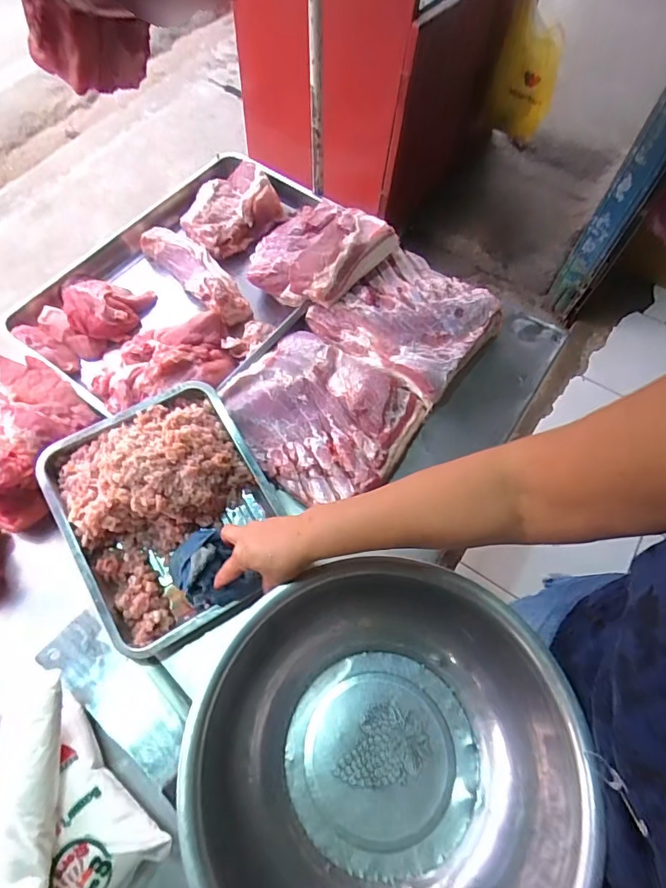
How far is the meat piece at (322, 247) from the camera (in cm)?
83.3
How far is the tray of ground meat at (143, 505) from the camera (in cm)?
63.3
